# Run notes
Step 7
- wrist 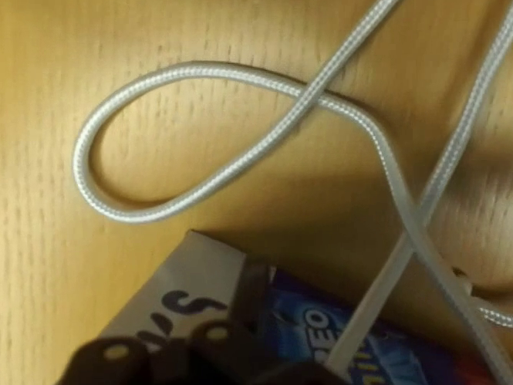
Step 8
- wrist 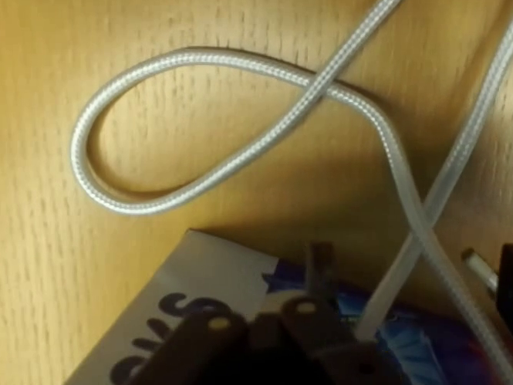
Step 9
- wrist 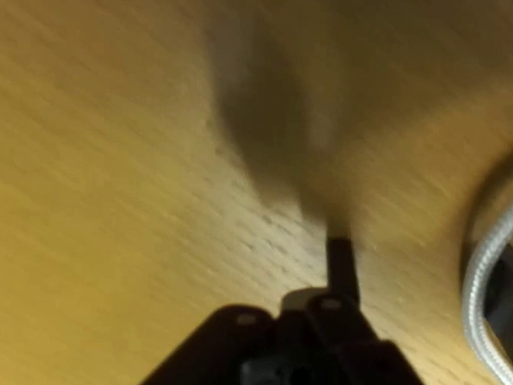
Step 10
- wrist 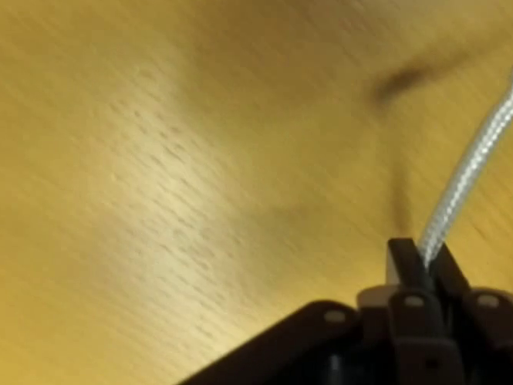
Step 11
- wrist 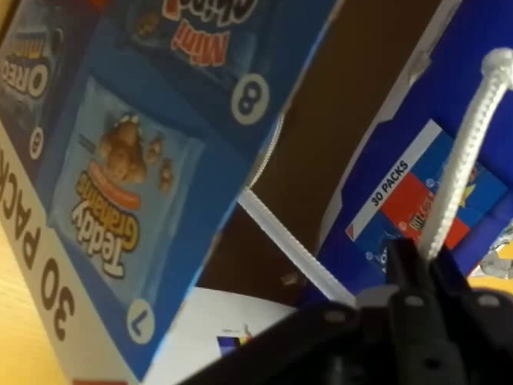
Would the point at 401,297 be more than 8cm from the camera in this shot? yes
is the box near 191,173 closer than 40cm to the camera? yes
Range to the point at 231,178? 16.2cm
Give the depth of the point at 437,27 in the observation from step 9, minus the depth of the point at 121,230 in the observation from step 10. -9.2cm
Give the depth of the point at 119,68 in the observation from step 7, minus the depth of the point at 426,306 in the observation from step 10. 10.7cm
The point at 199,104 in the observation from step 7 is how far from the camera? 22.6cm
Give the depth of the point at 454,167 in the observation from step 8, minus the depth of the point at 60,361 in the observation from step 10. -4.9cm
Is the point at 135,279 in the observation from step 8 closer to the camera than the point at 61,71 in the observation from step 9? no
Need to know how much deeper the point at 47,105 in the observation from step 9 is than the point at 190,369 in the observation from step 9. 5.5cm
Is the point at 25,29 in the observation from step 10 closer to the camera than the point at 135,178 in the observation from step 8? yes
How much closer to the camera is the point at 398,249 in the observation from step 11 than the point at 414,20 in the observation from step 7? 4.5cm
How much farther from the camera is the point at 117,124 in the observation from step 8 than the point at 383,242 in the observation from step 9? 6.4cm
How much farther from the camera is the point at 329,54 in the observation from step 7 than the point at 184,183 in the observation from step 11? 3.4cm
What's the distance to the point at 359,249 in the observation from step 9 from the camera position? 16.8cm
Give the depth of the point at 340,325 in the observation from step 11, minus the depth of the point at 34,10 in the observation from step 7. -11.4cm
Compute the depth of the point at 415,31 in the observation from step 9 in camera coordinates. 13.7cm
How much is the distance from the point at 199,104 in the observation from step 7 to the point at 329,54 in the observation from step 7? 5.4cm
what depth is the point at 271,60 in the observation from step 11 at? 15.4cm
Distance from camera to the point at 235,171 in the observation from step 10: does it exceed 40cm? no
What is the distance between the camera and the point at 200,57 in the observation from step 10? 20.3cm
